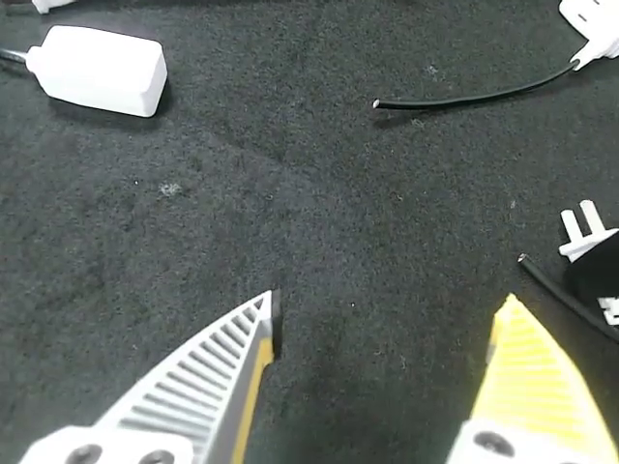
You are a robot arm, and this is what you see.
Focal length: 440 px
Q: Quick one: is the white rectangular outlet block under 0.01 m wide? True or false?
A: False.
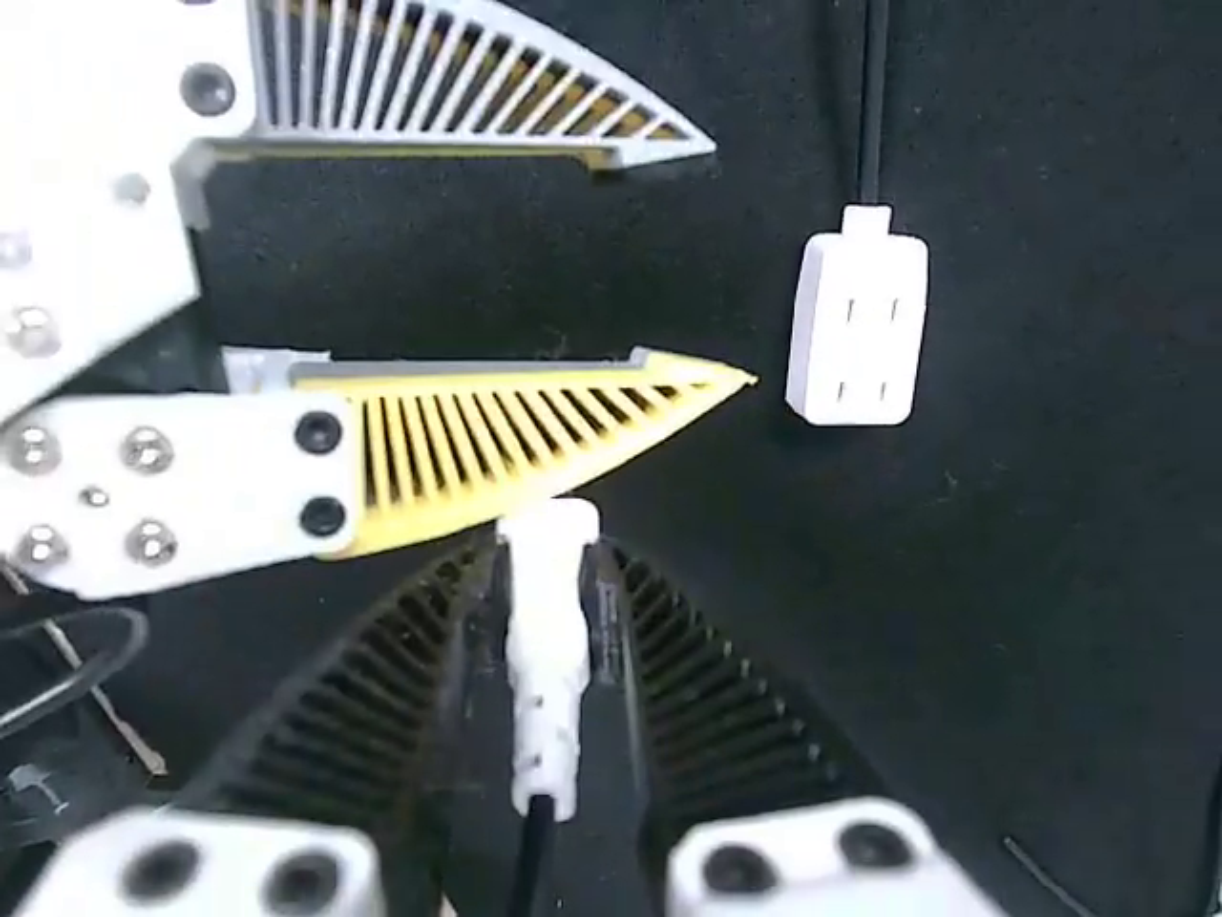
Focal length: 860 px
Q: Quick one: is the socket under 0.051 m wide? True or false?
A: True.
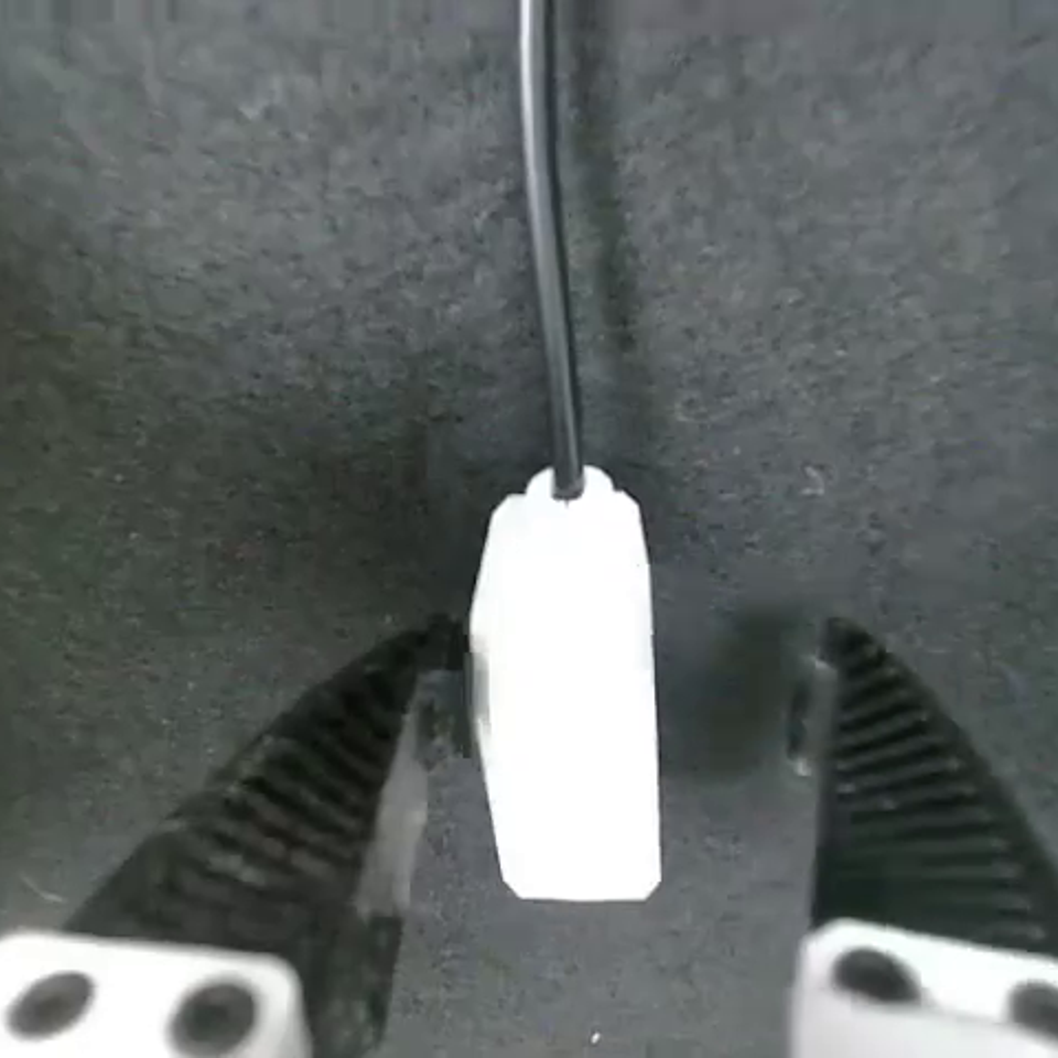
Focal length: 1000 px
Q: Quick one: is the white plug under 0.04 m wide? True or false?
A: True.
